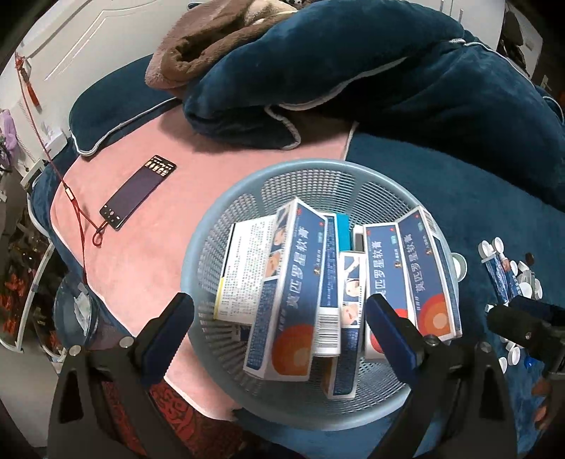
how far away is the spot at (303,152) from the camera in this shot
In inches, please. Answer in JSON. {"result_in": 13.9}
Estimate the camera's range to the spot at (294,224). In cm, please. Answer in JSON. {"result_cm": 16.0}
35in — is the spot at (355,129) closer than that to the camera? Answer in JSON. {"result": true}
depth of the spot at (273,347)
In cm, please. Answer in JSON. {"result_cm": 11.8}
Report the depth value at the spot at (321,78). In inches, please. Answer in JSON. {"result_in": 9.1}
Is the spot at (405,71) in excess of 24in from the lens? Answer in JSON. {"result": false}
